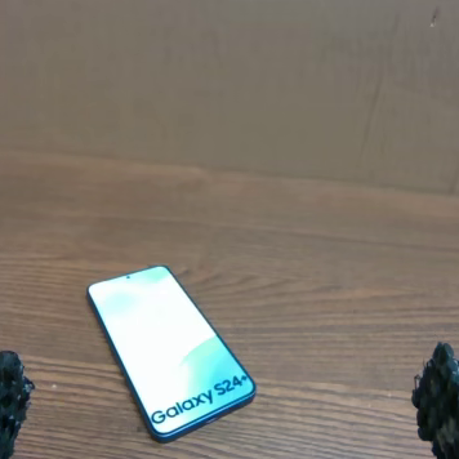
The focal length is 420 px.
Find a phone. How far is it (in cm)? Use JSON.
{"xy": [191, 382], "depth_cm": 28.2}
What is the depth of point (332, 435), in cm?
26.7
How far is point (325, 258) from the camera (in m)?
0.441
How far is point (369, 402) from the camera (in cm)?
29.1
